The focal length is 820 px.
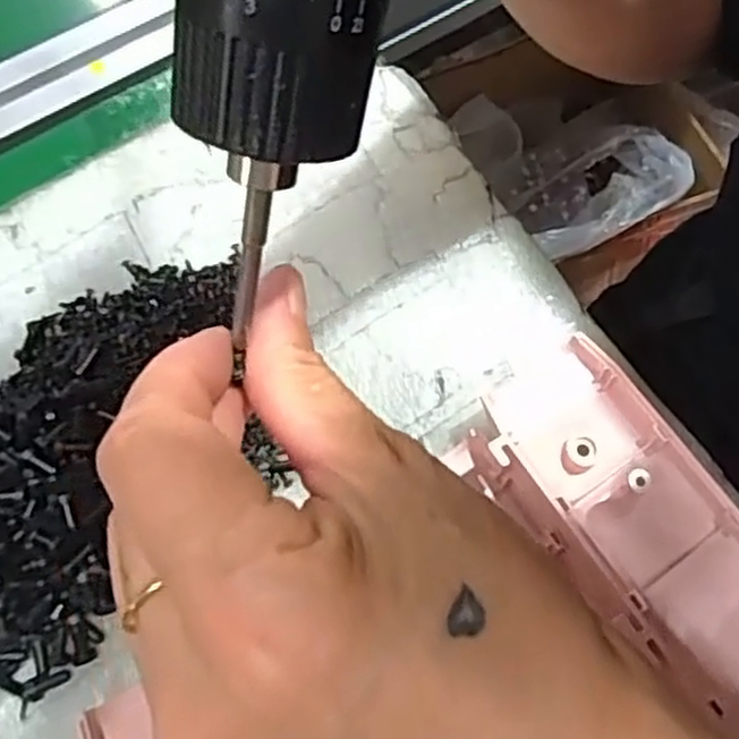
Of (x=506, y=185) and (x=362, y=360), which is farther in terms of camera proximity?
(x=506, y=185)

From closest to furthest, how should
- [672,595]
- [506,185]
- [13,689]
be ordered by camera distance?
[672,595] < [13,689] < [506,185]

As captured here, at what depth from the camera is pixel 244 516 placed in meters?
0.136

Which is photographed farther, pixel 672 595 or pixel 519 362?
pixel 519 362

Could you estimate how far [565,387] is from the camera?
0.964 feet

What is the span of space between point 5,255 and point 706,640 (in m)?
0.305

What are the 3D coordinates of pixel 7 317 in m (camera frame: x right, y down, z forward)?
(-0.135, -0.023, 0.348)

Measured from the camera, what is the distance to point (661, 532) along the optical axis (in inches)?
10.72

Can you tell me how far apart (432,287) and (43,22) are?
0.540m

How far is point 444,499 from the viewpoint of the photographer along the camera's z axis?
159mm

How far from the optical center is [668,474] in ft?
0.904

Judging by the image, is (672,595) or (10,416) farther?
(10,416)

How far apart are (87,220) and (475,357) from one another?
17.1 cm

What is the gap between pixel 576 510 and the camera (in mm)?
283

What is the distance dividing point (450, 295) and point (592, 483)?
0.092 m

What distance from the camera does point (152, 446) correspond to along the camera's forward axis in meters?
0.142

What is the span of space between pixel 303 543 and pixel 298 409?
0.140 feet

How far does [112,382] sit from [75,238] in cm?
8.2

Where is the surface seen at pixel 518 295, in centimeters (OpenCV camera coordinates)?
(6.1, -3.0, 31.5)

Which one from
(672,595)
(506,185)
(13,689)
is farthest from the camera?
(506,185)

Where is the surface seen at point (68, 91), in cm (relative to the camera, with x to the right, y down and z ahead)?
(-13.2, -12.9, 39.5)

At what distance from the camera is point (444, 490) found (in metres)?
0.162

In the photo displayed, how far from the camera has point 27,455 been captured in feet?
0.979
